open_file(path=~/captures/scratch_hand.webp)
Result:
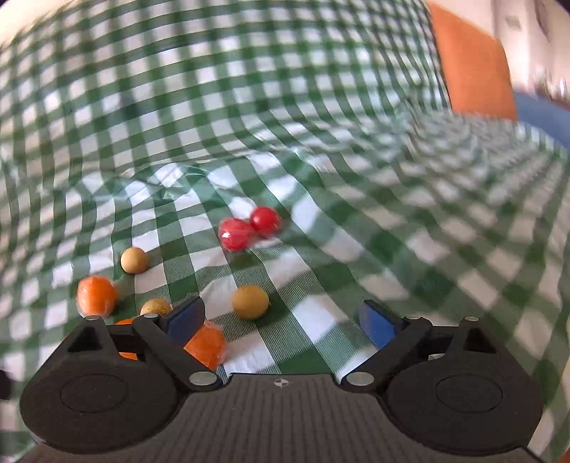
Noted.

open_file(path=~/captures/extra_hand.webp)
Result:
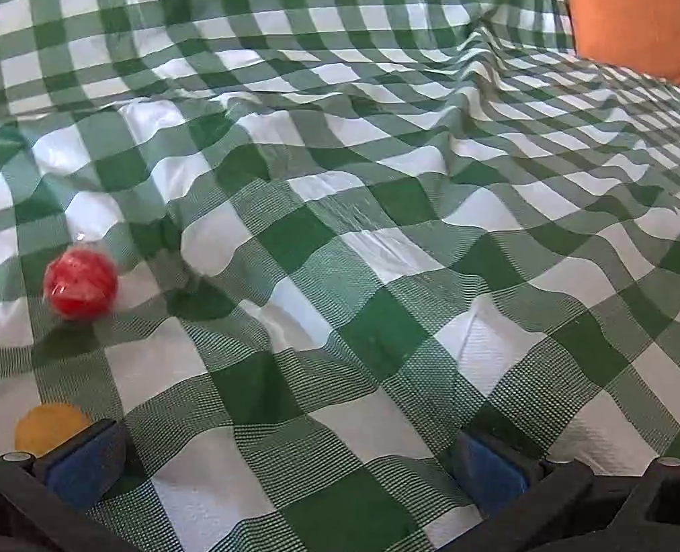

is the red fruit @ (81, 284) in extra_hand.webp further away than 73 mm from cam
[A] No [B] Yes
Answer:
B
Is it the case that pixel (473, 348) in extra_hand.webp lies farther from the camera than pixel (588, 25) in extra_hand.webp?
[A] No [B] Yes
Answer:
A
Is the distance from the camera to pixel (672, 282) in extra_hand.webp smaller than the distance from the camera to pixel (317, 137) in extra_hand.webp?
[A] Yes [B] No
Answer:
A
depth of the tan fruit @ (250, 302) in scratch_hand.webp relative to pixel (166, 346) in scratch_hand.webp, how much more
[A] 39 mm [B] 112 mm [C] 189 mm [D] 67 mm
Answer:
B
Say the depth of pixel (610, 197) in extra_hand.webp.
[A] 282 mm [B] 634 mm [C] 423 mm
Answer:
A
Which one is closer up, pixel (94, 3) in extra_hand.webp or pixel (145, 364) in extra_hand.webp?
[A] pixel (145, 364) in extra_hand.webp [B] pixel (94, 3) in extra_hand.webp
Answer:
A
